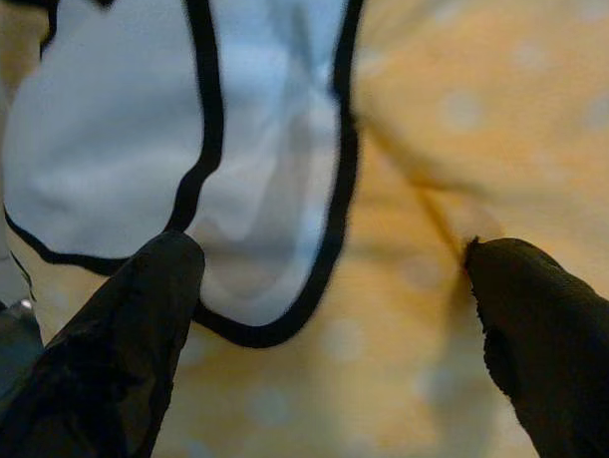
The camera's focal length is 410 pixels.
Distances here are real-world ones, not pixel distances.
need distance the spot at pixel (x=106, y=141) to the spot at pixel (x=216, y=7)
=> 46 mm
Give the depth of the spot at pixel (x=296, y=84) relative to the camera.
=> 101 mm
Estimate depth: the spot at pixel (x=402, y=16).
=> 96 mm
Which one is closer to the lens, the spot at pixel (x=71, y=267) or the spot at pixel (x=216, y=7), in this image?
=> the spot at pixel (x=216, y=7)
